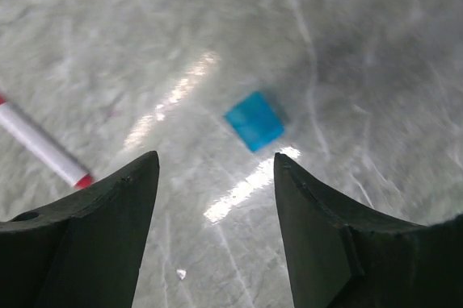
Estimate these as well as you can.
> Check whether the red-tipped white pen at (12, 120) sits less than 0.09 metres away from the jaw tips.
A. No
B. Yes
A
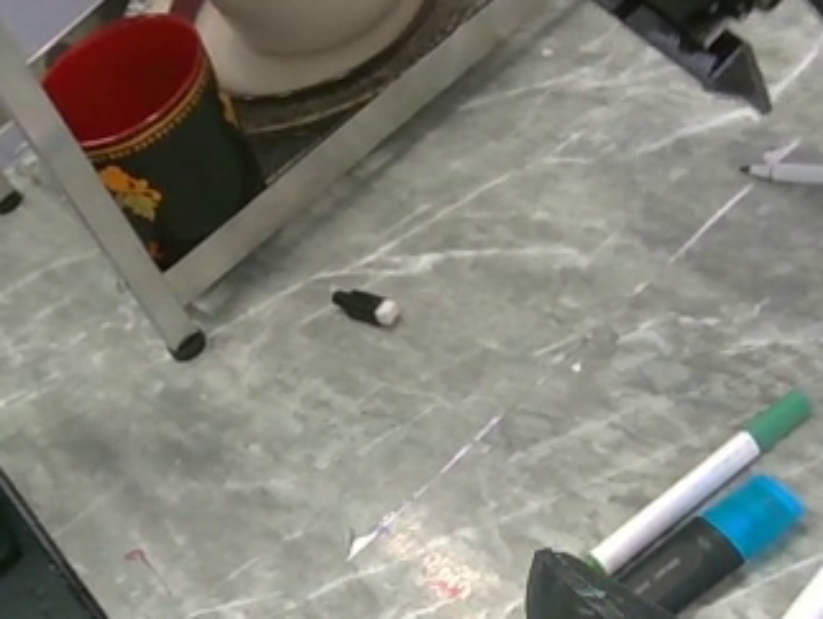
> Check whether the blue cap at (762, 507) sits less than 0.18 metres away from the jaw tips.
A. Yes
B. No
B
